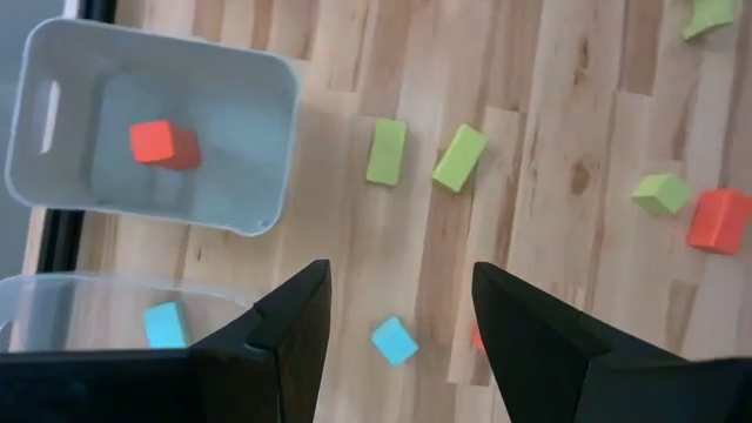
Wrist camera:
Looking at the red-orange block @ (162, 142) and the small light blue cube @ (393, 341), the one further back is the small light blue cube.
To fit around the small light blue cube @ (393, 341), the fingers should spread 3 cm.
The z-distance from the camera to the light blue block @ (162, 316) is 33 cm.
